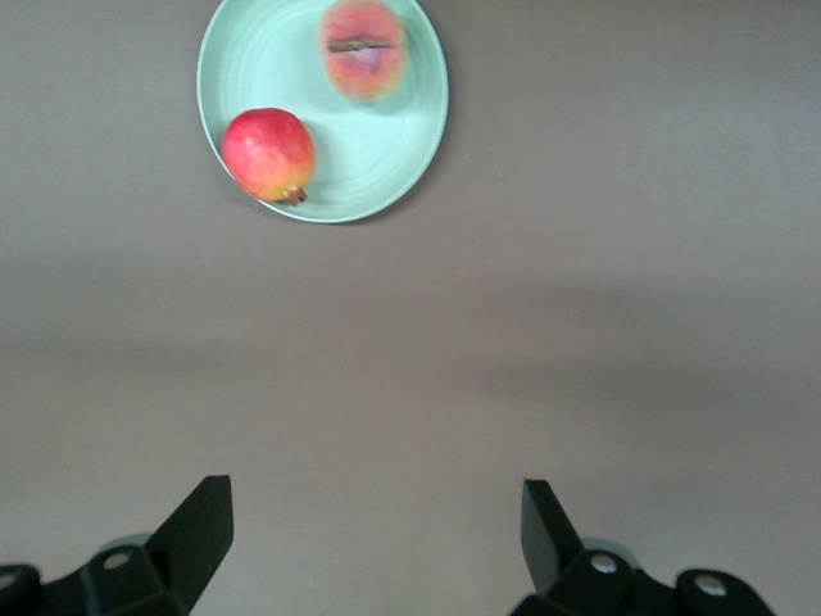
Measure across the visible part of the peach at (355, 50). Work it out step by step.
Real size ≈ 6.9 cm
Edge pixels: (321, 50), (406, 50)
Apparent size = 406 - 321 = 85 px
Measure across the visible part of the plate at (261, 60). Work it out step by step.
Real size ≈ 22.9 cm
Edge pixels: (199, 111), (447, 111)
Apparent size = 447 - 199 = 248 px
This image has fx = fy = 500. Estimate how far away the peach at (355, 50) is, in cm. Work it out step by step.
Distance from the camera = focal length * real size / apparent size = 500 * 6.9 / 85 = 40.6 cm
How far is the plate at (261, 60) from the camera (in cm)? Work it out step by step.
Distance from the camera = focal length * real size / apparent size = 500 * 22.9 / 248 = 46.2 cm
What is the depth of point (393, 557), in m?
0.591
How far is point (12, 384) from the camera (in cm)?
55.9
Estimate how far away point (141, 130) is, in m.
0.488
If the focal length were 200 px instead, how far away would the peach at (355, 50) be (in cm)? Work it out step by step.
Distance from the camera = focal length * real size / apparent size = 200 * 6.9 / 85 = 16.2 cm
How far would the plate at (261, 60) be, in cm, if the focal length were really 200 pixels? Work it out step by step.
Distance from the camera = focal length * real size / apparent size = 200 * 22.9 / 248 = 18.5 cm
